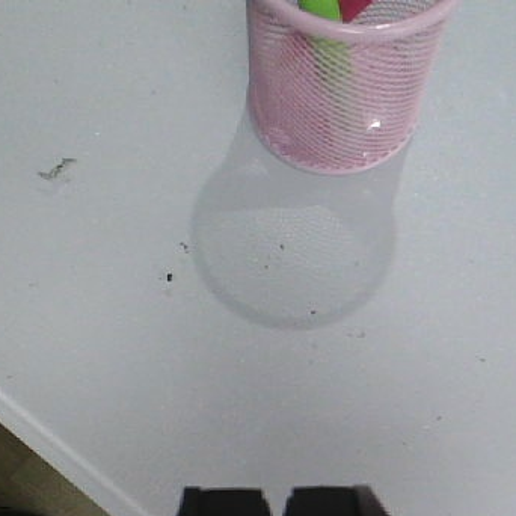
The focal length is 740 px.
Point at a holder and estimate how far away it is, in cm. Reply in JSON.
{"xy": [347, 85], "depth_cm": 28.1}
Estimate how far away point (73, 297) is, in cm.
32.4
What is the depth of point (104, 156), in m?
0.346
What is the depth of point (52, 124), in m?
0.350
